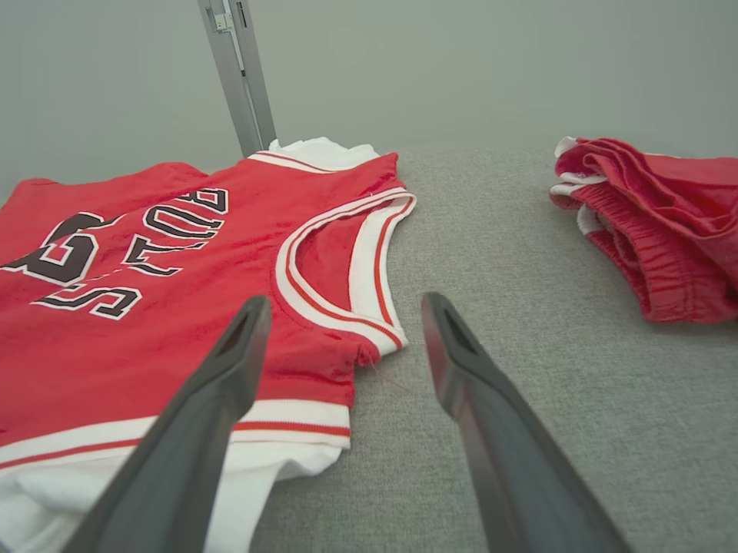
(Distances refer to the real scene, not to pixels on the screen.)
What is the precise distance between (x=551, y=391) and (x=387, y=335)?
0.077 metres

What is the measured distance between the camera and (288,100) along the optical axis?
0.676 m

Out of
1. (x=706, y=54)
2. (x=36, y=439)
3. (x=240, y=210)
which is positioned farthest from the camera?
(x=706, y=54)

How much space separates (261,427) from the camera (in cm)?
15.3

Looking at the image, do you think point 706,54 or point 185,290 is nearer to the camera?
point 185,290

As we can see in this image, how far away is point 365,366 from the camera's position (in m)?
0.189

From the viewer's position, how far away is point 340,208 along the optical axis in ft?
0.957

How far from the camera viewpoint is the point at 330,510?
0.477ft

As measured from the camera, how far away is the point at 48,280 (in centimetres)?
23.4

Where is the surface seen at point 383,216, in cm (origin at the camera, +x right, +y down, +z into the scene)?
(1.0, -4.3, 27.7)

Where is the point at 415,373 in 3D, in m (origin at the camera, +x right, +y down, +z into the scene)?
(0.022, 0.047, 0.186)

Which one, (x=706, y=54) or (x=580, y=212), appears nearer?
(x=580, y=212)

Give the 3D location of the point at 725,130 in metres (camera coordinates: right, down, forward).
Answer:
(0.673, -0.277, 0.747)

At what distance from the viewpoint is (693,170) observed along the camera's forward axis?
0.666ft

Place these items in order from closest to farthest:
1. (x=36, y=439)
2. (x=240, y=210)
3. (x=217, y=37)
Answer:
(x=36, y=439)
(x=240, y=210)
(x=217, y=37)

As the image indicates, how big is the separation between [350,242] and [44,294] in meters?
0.211

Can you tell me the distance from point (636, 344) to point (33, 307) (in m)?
0.334

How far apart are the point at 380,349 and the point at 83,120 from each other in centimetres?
79.4

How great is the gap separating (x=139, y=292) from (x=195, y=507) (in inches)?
7.75

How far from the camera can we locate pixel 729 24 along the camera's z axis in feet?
2.074

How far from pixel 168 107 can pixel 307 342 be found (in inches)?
26.83

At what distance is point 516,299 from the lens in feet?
0.721

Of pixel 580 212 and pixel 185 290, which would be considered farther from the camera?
pixel 580 212
